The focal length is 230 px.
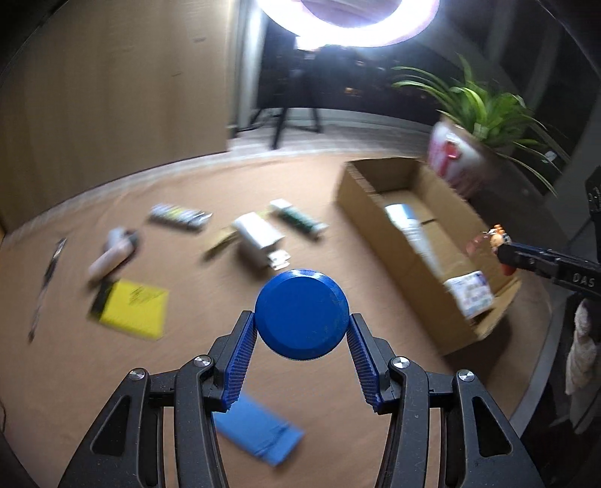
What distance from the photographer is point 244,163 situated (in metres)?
0.342

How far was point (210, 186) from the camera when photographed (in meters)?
0.299

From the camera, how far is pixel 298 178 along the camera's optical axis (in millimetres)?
339

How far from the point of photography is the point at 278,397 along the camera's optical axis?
0.550 ft

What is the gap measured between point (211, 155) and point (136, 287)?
26.1cm

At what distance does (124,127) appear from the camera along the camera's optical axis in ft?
0.786

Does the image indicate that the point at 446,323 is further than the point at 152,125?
No

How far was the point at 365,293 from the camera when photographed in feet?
0.794

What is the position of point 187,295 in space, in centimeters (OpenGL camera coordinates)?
(-11.2, -4.0, -20.5)

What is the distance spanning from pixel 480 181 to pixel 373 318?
340mm

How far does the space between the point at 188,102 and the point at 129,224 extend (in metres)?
0.207

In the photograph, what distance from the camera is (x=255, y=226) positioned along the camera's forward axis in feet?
0.744

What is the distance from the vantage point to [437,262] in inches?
11.16

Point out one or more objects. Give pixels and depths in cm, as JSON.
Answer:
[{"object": "figurine", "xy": [497, 235], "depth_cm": 17.1}, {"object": "brown table", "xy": [210, 330], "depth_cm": 19.1}, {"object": "green tube", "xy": [299, 219], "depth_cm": 27.3}, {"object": "white box", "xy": [258, 235], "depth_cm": 22.1}, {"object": "pale bottle", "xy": [113, 253], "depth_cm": 19.2}, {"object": "round blue lid", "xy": [301, 314], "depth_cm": 11.4}]

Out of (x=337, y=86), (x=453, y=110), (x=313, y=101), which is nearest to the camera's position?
(x=453, y=110)

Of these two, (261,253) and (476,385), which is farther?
(261,253)

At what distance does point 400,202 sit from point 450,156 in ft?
0.463

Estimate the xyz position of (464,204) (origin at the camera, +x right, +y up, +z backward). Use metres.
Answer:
(0.252, 0.080, -0.287)
